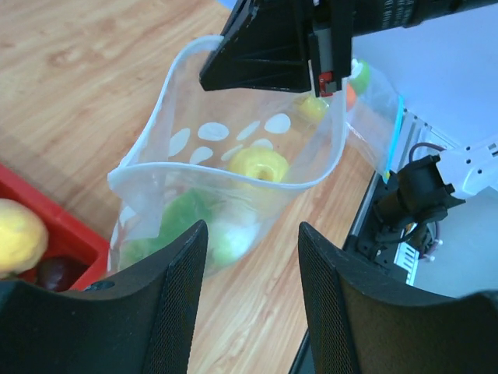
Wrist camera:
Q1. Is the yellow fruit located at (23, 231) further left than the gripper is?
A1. Yes

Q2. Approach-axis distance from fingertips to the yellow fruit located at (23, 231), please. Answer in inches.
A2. 3.2 in

